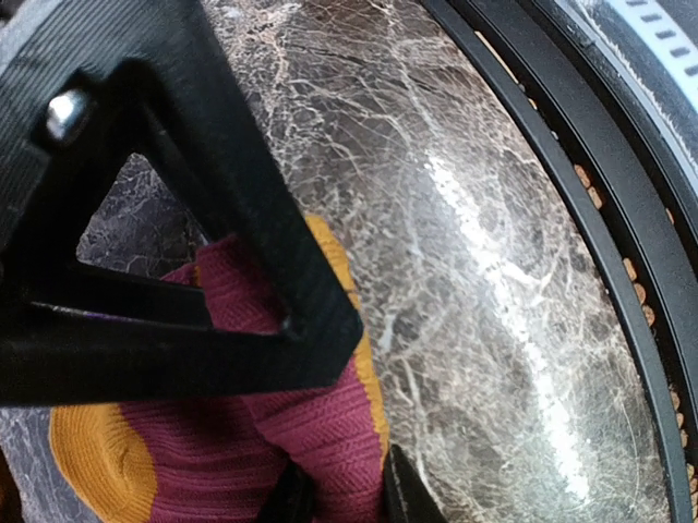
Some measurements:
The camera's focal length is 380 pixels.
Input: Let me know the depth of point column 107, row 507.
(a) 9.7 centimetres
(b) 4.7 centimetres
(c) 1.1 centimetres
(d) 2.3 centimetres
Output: a
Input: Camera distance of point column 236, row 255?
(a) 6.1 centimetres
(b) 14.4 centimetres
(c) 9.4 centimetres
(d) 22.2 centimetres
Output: a
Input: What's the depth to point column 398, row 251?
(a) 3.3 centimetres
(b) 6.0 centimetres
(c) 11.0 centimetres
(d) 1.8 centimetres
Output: c
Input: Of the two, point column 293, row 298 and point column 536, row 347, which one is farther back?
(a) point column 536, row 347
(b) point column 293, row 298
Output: a
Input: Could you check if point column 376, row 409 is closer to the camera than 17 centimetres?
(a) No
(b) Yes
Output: b
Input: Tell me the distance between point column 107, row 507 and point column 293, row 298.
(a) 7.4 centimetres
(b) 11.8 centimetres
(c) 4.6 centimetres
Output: b
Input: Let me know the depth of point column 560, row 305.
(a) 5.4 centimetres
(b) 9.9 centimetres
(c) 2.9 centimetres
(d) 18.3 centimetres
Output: b
